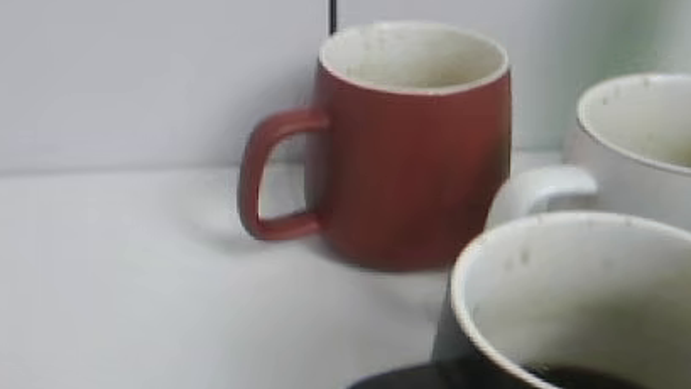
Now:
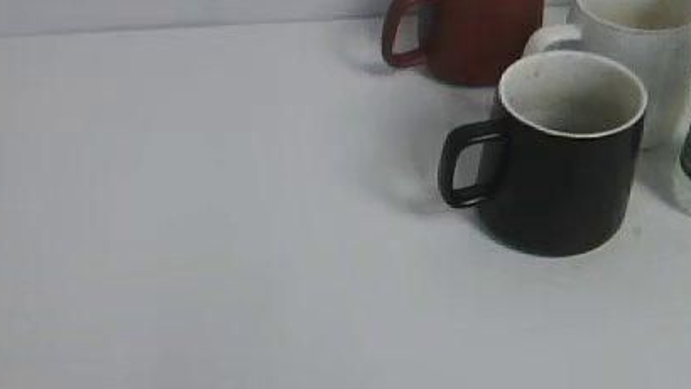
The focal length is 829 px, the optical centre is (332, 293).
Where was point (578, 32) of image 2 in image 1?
[591, 180]
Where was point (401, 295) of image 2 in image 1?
out of view
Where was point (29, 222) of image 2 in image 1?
out of view
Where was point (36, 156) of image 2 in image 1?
out of view
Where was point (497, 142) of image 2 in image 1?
out of view
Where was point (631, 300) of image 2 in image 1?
out of view
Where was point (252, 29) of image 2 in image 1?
[43, 182]
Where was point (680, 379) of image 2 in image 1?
out of view
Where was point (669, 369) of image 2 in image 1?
out of view
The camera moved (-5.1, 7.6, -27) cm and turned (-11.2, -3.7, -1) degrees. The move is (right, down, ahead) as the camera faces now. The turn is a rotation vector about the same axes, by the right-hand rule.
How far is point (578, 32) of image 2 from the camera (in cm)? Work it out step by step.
Match in image 1: (591, 180)
Lens distortion: small
With the camera's turn undone = (591, 180) rotated by (11.2, 3.7, 1) degrees = (669, 9)
Disparity in x = 669 − 578 = 91 px
Pixels from centre = 669 − 332 = 337 px
Depth = (focal length × move right − pixels from centre × move ahead) ÷ disparity = (829 × (-5.1) − 337 × (-27)) ÷ 91 = (-4227.9 − (-9099)) ÷ 91 = 4871.1 ÷ 91 = 53.5 cm
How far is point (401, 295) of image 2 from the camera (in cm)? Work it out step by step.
Match in image 1: out of view, so can't triangulate
Depth by eye ≈ 47.0 cm
